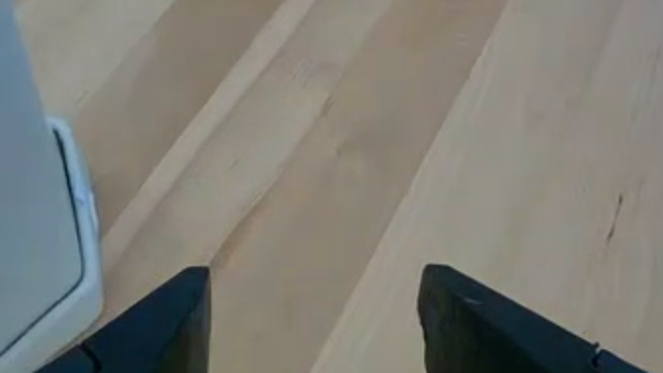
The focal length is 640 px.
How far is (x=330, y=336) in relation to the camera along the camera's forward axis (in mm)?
225

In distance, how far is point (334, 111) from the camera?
27.5 centimetres

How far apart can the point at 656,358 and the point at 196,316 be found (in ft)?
0.634

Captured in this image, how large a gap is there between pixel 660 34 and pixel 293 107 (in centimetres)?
16.9

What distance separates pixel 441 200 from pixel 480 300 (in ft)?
0.538

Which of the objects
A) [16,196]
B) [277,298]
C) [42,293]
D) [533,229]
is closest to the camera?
[16,196]

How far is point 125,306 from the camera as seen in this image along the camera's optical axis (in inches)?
8.91

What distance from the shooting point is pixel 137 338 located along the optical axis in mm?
74

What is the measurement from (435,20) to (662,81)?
9.9 centimetres

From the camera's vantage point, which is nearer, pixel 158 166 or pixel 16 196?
pixel 16 196

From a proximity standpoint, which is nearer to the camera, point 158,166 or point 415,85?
point 158,166

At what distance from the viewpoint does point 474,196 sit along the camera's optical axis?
25.7 cm

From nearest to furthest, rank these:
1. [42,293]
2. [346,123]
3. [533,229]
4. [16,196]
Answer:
[16,196] < [42,293] < [533,229] < [346,123]

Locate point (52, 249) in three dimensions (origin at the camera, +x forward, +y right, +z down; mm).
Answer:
(191, -88, 20)

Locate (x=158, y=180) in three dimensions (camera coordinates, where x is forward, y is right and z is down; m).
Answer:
(0.253, -0.070, -0.002)

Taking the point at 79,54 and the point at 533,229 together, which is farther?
the point at 79,54

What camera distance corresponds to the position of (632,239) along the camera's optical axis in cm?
25.1

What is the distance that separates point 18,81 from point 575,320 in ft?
0.643

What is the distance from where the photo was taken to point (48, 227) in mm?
185

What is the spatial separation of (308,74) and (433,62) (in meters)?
0.055

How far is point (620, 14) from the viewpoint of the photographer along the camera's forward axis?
1.018 ft

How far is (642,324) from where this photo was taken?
23.5 cm

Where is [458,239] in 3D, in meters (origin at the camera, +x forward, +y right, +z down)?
(0.247, 0.047, 0.020)
